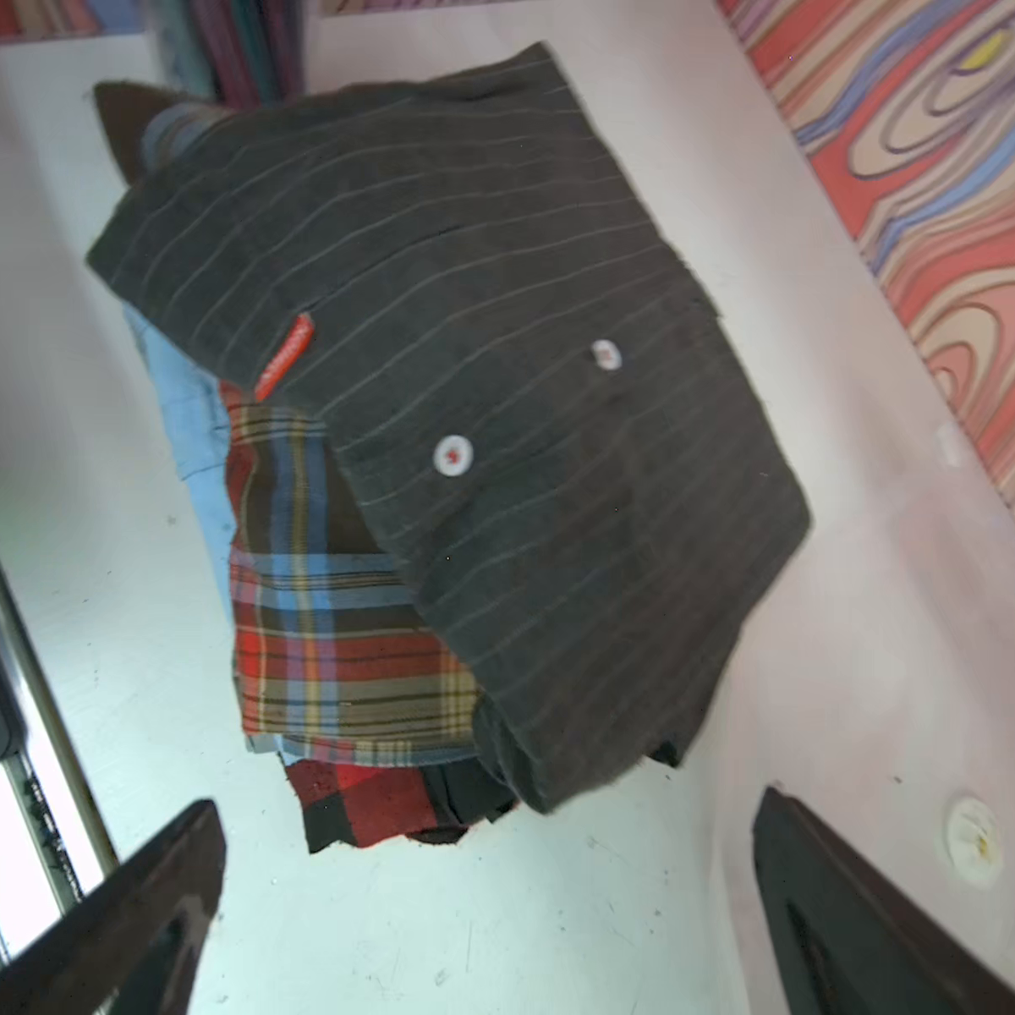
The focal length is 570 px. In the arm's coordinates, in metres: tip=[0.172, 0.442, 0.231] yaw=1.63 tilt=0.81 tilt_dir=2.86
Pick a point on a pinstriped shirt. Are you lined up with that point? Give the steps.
Pinstriped shirt: pixel (434, 216)
Going straight down, the gripper lands at: (386, 749)
Gap right in the picture ≈ -0.005 m (measured parallel to the ground, though from here the point appears right of the landing spot)
Gap up in the picture ≈ 0.168 m
Picture right, in the arm's axes = (cos(yaw), sin(yaw)) = (cos(1.63), sin(1.63)) = (-0.059, 0.998)
Picture up, in the arm's axes = (-sin(yaw), cos(yaw)) = (-0.998, -0.059)
Move = gap right * picture right + gap up * picture up = -0.005 * (-0.059, 0.998) + 0.168 * (-0.998, -0.059) = (-0.167, -0.015) m
Target = tip + move = (0.172, 0.442) + (-0.167, -0.015) = (0.005, 0.427) m
Distance to move = sqrt((-0.167)^2 + (-0.015)^2) = 0.168 m
Lined up (within 0.02 m)? 0.168 >= 0.02, so no
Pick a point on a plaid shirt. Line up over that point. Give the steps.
Plaid shirt: pixel (349, 678)
Going straight down, the gripper lands at: (386, 749)
Gap right in the picture ≈ -0.017 m
Gap up in the picture ≈ 0.024 m
Picture right, in the arm's axes = (cos(yaw), sin(yaw)) = (cos(1.63), sin(1.63)) = (-0.059, 0.998)
Picture up, in the arm's axes = (-sin(yaw), cos(yaw)) = (-0.998, -0.059)
Move = gap right * picture right + gap up * picture up = -0.017 * (-0.059, 0.998) + 0.024 * (-0.998, -0.059) = (-0.023, -0.018) m
Target = tip + move = (0.172, 0.442) + (-0.023, -0.018) = (0.149, 0.424) m
Distance to move = sqrt((-0.023)^2 + (-0.018)^2) = 0.029 m
Lined up before the move (within 0.02 m)? 0.029 >= 0.02, so no
